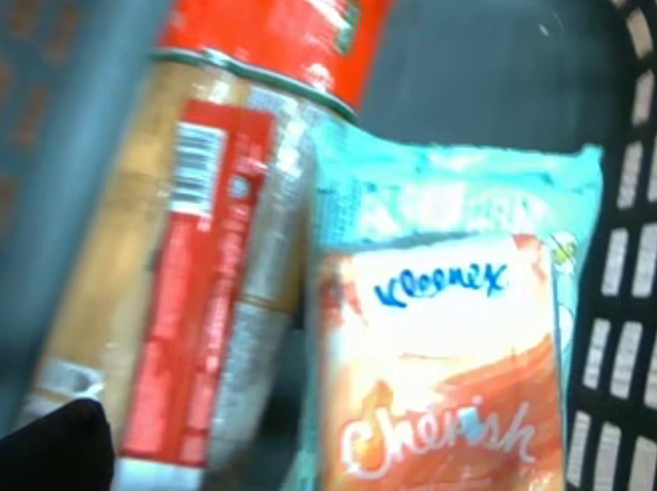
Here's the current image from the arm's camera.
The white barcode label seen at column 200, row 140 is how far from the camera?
From the look of it, the white barcode label seen at column 200, row 140 is 0.235m from the camera.

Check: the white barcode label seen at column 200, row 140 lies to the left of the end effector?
Yep.

